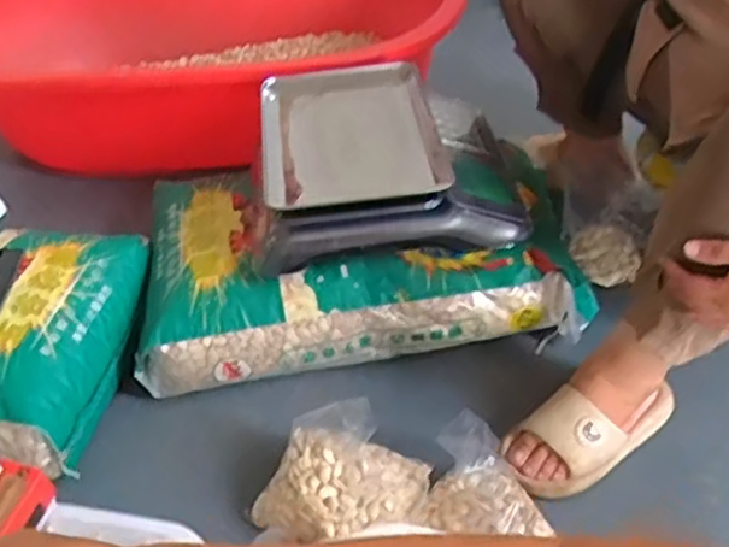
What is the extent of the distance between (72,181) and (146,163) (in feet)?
0.606

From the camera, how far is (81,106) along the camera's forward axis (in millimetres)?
1351

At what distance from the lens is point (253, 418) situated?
102.4 cm

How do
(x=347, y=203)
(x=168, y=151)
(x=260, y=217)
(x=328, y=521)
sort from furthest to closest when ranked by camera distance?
1. (x=168, y=151)
2. (x=260, y=217)
3. (x=347, y=203)
4. (x=328, y=521)

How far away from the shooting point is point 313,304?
1011 millimetres

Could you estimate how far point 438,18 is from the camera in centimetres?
149.7

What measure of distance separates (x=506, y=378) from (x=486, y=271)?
0.156 metres

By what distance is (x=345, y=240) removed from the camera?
99.2cm

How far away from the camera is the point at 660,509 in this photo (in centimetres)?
92.5

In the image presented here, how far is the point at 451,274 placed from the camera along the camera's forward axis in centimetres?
102.0

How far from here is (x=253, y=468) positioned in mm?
959

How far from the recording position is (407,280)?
1.019m

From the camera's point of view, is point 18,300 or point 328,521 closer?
point 328,521

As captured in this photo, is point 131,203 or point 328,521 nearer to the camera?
point 328,521

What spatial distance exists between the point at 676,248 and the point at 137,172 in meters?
1.003

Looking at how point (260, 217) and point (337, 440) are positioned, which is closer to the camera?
point (337, 440)

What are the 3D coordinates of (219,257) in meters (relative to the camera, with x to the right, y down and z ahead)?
(-0.192, -0.022, 1.040)

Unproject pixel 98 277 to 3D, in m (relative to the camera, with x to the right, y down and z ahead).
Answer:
(-0.361, 0.006, 1.059)

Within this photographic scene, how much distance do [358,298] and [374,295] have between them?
0.068 ft

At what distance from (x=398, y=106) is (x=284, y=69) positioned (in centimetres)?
24.4

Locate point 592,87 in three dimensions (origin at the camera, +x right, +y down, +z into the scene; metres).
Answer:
(0.333, -0.272, 1.142)

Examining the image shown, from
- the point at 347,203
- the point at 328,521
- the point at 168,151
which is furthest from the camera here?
the point at 168,151

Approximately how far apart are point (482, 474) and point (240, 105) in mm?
714
